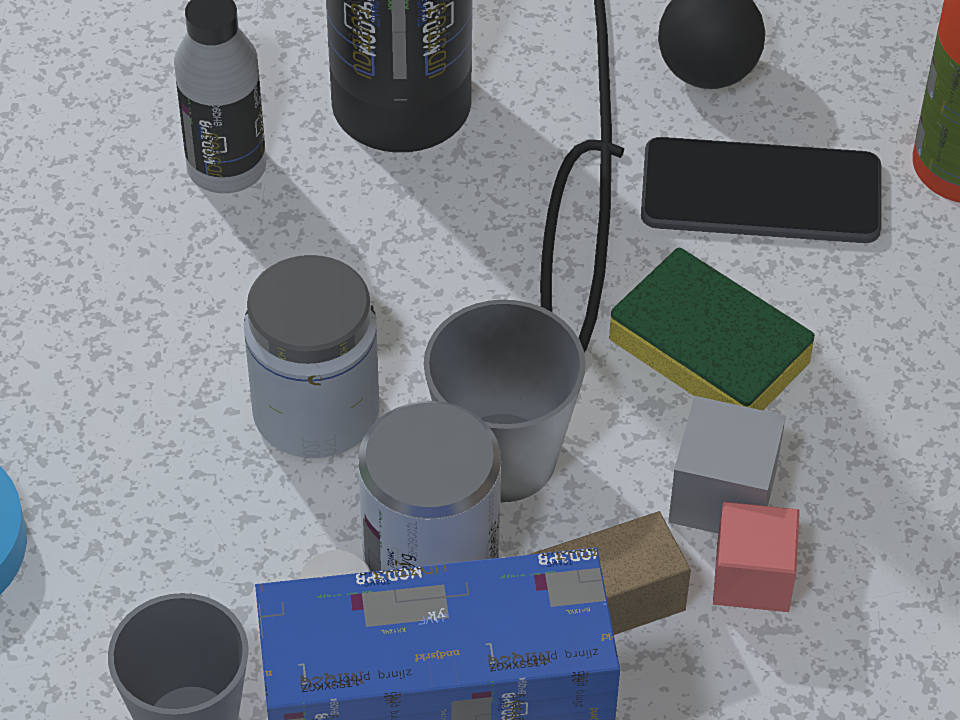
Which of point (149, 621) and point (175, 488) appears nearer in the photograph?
point (149, 621)

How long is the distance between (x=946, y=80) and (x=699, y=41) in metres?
0.16

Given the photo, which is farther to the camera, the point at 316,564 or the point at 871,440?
the point at 871,440

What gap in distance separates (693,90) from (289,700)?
0.64 meters

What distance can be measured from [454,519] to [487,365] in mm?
155

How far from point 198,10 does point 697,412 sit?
37.0 centimetres

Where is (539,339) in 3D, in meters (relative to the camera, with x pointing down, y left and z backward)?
(-0.011, -0.033, -1.481)

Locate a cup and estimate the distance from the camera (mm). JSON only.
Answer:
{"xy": [511, 382], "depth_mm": 1512}

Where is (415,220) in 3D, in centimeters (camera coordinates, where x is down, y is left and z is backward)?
(-8.4, 3.9, -162.2)

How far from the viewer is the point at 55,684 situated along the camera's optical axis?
142.5 cm

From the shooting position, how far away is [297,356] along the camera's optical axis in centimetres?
143.8

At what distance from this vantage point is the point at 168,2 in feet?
5.68

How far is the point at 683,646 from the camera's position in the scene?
4.732ft

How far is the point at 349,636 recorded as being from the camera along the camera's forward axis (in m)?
1.20

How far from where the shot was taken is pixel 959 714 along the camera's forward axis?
1.42m

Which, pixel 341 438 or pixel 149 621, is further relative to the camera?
pixel 341 438

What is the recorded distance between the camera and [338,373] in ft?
4.76

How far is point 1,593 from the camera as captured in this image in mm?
1459
